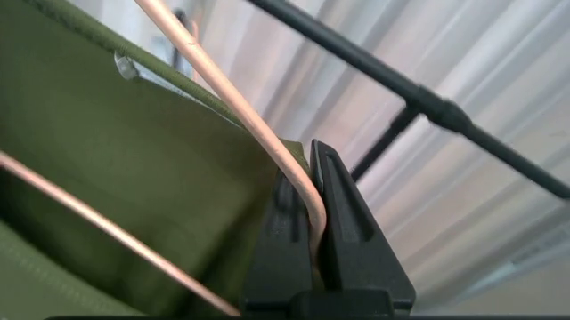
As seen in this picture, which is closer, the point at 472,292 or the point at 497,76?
the point at 497,76

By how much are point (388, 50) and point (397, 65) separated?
5.6 centimetres

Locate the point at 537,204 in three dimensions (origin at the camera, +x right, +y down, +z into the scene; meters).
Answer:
(0.953, 0.170, 1.066)

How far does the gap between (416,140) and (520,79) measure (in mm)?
350

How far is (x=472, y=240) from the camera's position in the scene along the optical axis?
1231 millimetres

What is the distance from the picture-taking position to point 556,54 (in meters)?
0.782

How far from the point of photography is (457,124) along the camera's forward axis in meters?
0.364

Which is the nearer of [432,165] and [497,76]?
[497,76]

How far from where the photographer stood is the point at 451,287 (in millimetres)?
1257

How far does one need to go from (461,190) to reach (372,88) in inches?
22.38

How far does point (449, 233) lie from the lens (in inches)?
49.56

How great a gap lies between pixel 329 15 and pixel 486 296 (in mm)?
1191

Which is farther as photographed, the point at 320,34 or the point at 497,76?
the point at 497,76

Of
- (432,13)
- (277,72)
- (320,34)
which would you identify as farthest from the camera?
(277,72)

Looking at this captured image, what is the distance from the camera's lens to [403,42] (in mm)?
860

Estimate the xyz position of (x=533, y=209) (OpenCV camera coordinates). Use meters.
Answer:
(0.951, 0.189, 1.079)

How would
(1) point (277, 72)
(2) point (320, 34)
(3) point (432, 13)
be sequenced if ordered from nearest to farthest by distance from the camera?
1. (2) point (320, 34)
2. (3) point (432, 13)
3. (1) point (277, 72)

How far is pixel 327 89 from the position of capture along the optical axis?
0.986 metres

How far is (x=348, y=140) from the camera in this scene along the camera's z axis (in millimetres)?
1098

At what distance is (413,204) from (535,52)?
0.672 meters

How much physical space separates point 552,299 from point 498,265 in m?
0.208

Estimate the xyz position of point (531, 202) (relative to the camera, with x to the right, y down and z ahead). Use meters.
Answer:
(0.938, 0.161, 1.075)

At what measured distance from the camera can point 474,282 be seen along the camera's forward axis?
3.834 ft
